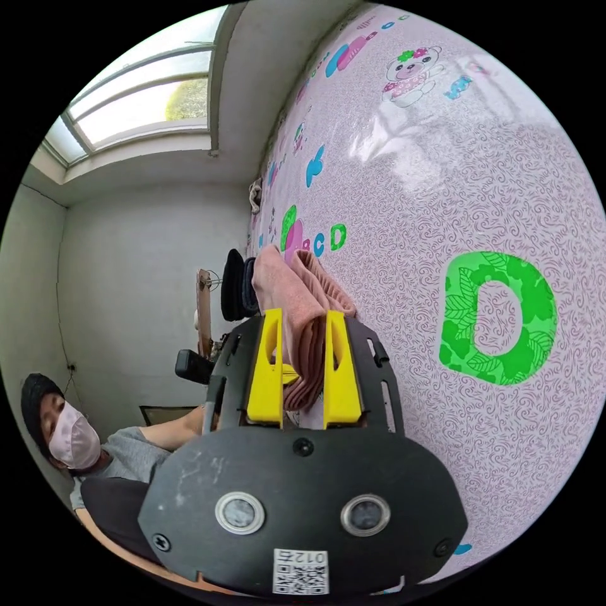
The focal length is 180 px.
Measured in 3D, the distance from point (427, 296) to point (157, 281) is 2.0 meters.
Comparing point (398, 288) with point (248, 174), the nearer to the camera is point (398, 288).
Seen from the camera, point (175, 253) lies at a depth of 1.4 meters.
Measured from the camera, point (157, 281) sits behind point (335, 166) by 1.1 meters.
